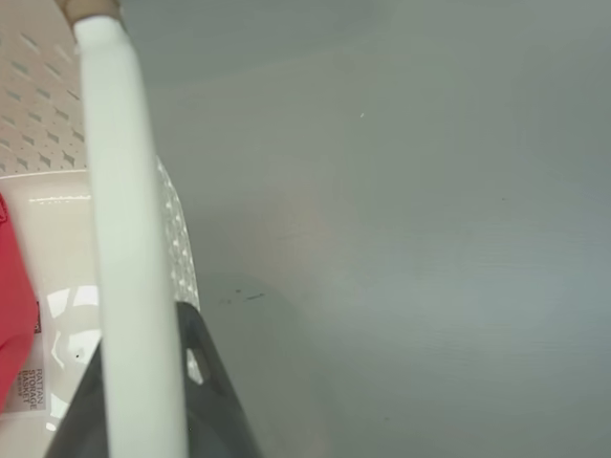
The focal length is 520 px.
From the lens, the surface at <461, 135> is about 39.9 centimeters away.
The depth at the surface at <379, 304> is 34.5 centimeters.
The depth at the surface at <454, 281> is 35.5 centimeters.
The estimated distance from the surface at <39, 70> to the surface at <454, 281> is 27.2 centimeters.
Comparing how far the surface at <39, 70> and the surface at <520, 259> are from the camera, the farther is the surface at <520, 259>.
Comparing the surface at <409, 5> with the surface at <466, 303>, the object at greater depth is the surface at <409, 5>.
A straight line from the surface at <409, 5> to the surface at <466, 303> would be 22.6 centimeters long.
